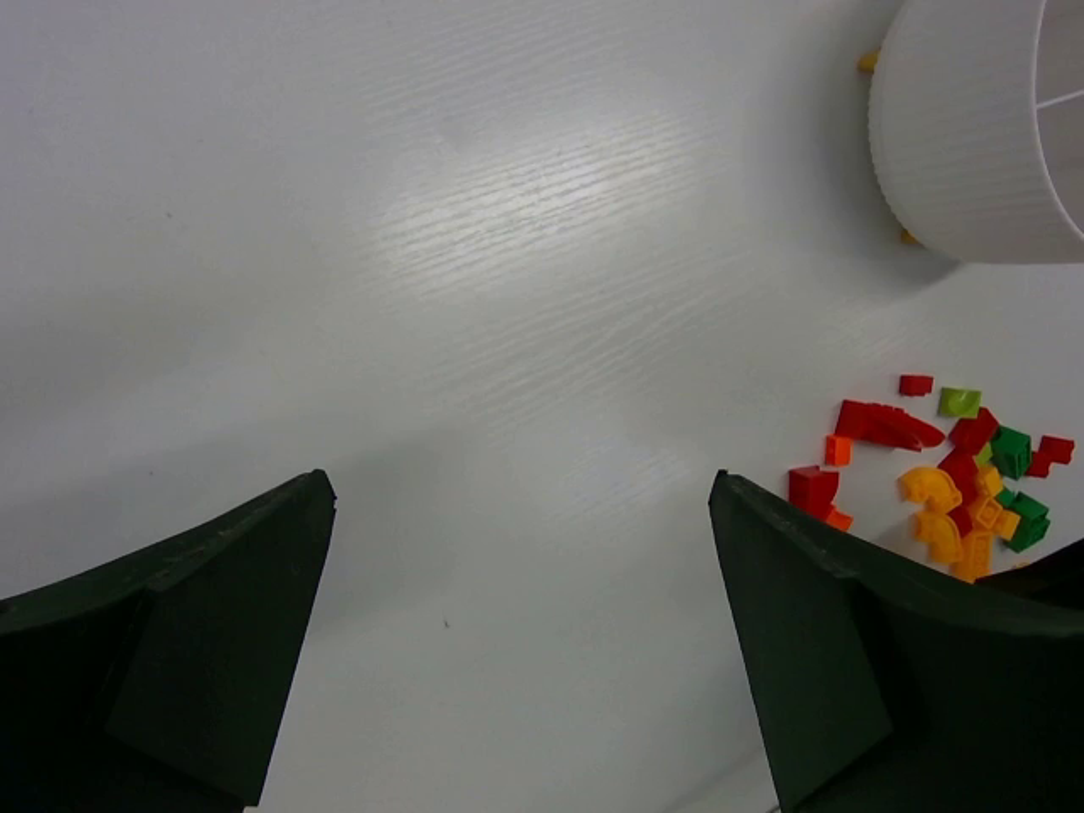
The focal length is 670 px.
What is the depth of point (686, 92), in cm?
29.2
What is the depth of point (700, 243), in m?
0.306
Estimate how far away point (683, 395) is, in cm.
31.6
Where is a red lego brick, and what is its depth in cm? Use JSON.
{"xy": [973, 432], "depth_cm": 37.9}
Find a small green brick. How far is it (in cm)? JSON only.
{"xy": [957, 402], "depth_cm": 37.4}
